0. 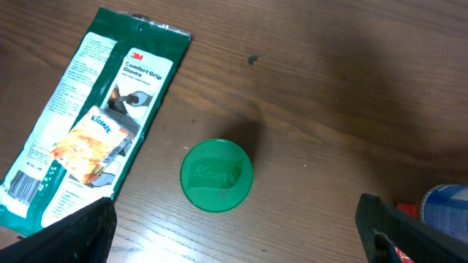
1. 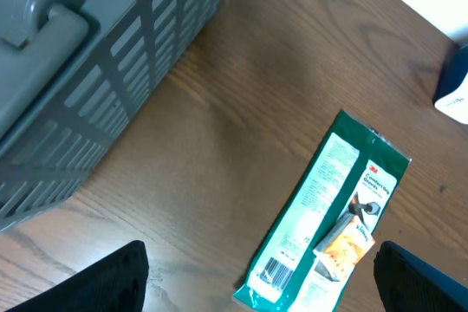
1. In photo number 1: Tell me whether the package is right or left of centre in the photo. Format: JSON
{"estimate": "right"}
